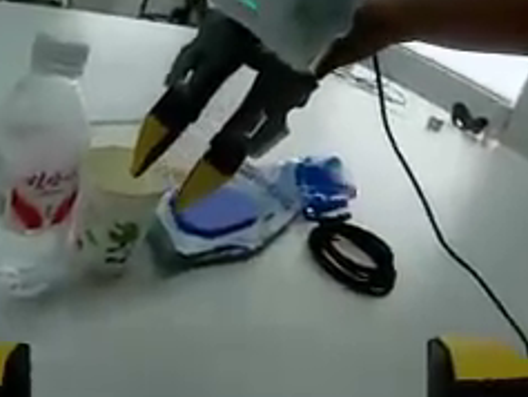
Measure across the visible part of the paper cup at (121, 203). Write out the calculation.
Real size: about 9.7 cm
Edge pixels: (113, 273), (129, 147)
Size in the image = sqrt((129 - 113)^2 + (273 - 147)^2) = 127 px
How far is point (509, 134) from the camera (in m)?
2.136
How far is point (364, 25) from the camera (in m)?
0.310
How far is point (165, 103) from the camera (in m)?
0.317
